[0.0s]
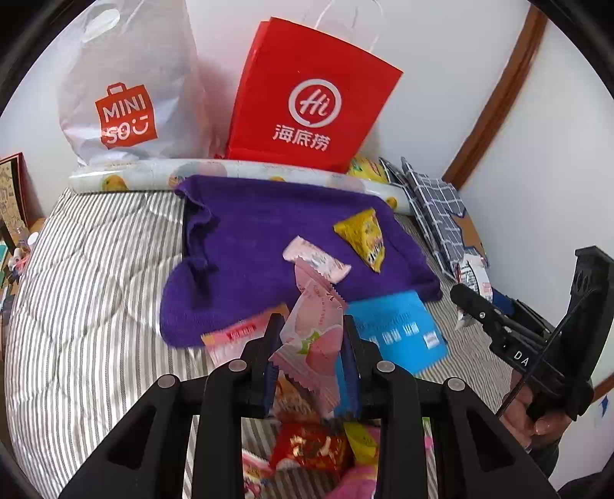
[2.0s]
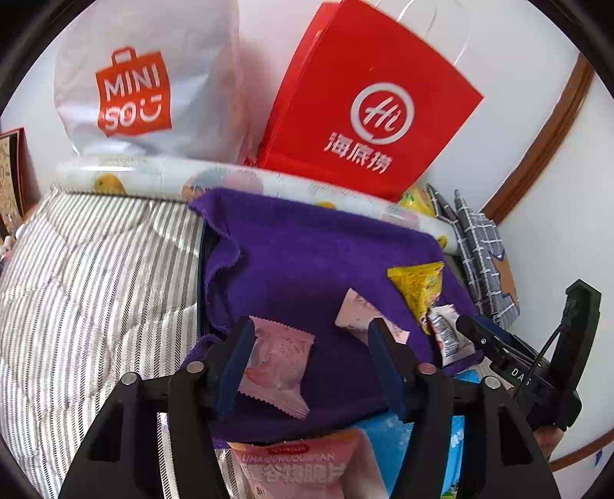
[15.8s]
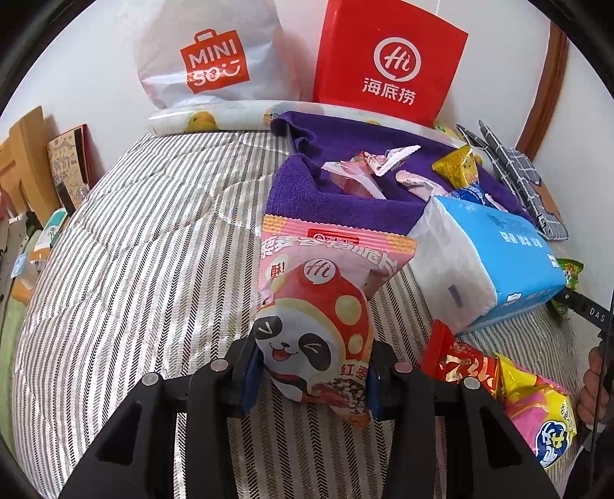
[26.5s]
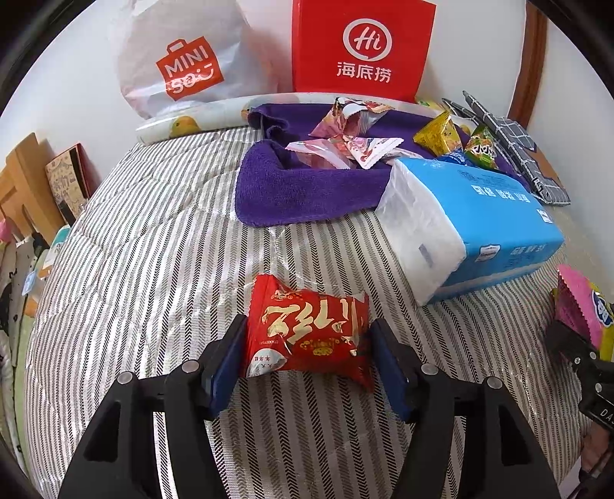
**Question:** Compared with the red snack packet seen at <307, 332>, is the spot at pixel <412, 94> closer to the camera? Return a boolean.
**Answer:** false

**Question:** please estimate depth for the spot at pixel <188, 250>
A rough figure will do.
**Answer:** I'd estimate 15 cm.

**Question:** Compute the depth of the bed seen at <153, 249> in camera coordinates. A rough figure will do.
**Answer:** Estimated at 15 cm.

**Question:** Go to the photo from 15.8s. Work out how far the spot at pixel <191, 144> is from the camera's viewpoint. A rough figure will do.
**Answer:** Roughly 26 cm.

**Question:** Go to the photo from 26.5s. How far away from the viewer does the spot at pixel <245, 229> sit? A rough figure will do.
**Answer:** 17 cm.

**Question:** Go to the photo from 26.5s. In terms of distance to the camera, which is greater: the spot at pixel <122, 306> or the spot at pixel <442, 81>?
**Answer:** Probably the spot at pixel <442, 81>.

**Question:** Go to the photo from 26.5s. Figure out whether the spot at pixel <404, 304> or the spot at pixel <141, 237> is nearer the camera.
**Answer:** That would be the spot at pixel <404, 304>.

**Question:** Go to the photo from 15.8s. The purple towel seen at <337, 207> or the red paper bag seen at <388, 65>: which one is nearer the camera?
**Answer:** The purple towel is nearer.

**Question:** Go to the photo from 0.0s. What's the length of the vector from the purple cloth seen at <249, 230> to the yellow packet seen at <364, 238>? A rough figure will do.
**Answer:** Estimated: 15 cm.

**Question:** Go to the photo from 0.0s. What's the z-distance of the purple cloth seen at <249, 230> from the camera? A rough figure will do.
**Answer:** Roughly 29 cm.

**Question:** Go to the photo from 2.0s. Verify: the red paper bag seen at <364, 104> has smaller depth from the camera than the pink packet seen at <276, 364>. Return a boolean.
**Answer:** false

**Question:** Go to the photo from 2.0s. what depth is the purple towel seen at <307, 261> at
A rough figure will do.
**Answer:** 24 cm.

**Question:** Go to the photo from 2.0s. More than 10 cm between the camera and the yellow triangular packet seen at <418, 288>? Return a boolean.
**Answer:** true

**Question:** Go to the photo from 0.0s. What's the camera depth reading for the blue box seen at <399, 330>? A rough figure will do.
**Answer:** The camera is 20 cm from the blue box seen at <399, 330>.

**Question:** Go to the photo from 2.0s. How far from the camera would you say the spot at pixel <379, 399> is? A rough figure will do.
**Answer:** 14 cm or so.

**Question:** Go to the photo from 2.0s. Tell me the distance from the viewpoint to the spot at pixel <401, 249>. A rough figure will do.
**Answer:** It's roughly 33 cm from the lens.

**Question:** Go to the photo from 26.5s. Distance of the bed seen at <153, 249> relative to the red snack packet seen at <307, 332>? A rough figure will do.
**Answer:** ~14 cm

